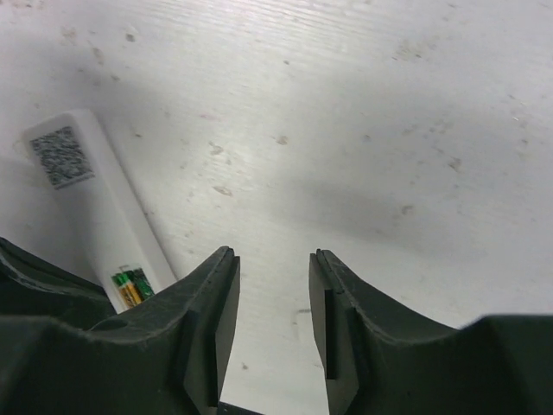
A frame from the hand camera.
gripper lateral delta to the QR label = Left: 11 cm
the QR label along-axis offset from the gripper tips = 7 cm
